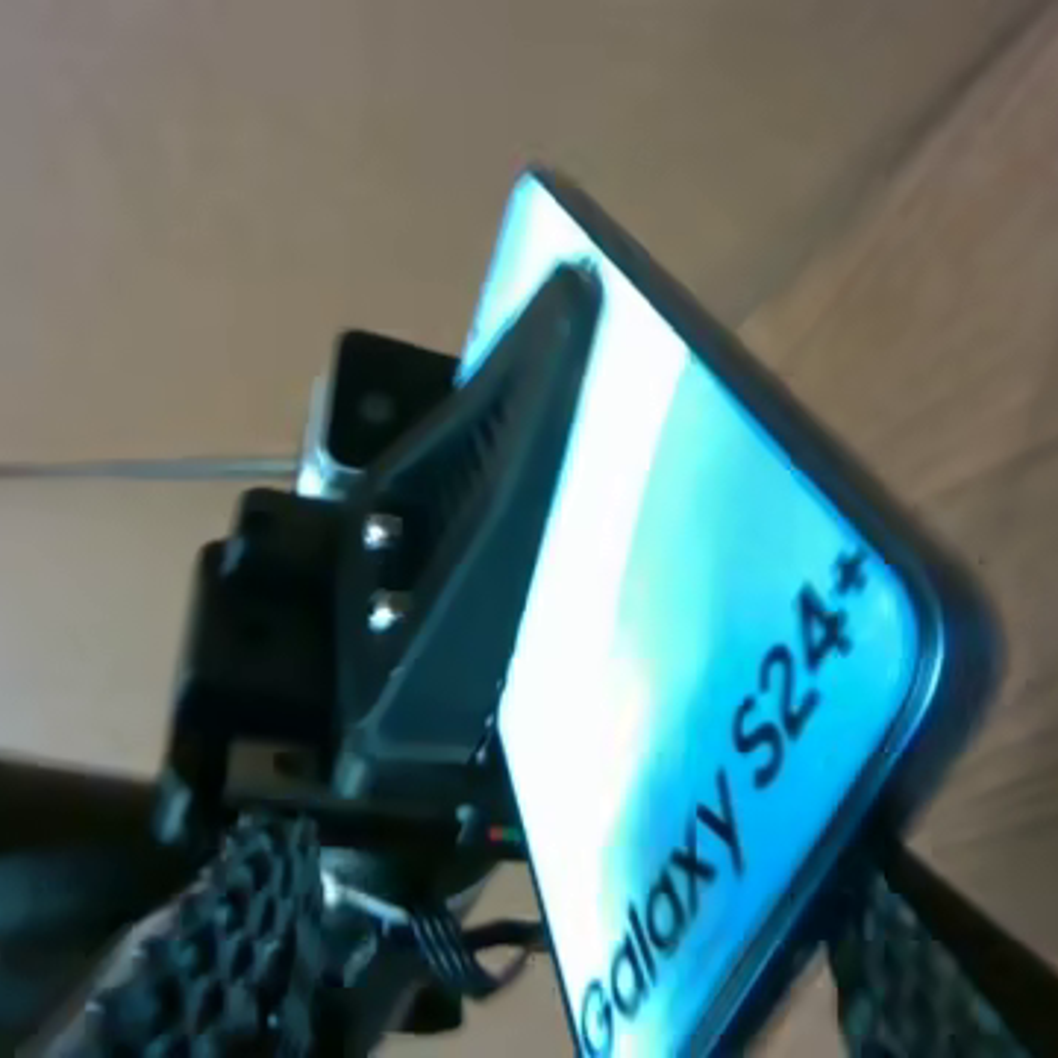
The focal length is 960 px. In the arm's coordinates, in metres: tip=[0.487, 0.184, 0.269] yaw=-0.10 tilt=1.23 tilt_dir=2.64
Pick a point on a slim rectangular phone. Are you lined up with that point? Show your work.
Slim rectangular phone: at (689, 615)
Where the gripper would land if it went straight down: (688, 859)
Gap right in the picture: about -0.008 m
Gap up in the picture: about 0.024 m
Picture right, in the arm's axes = (cos(yaw), sin(yaw)) = (cos(-0.10), sin(-0.10)) = (0.995, -0.100)
Picture up, in the arm's axes = (-sin(yaw), cos(yaw)) = (0.100, 0.995)
Move = gap right * picture right + gap up * picture up = -0.008 * (0.995, -0.100) + 0.024 * (0.100, 0.995) = (-0.006, 0.025) m
New position = tip + move = (0.487, 0.184) + (-0.006, 0.025) = (0.481, 0.209) m
Distance to move = sqrt((-0.006)^2 + 0.025^2) = 0.026 m
Lined up (within 0.02 m)? 0.026 >= 0.02, so no
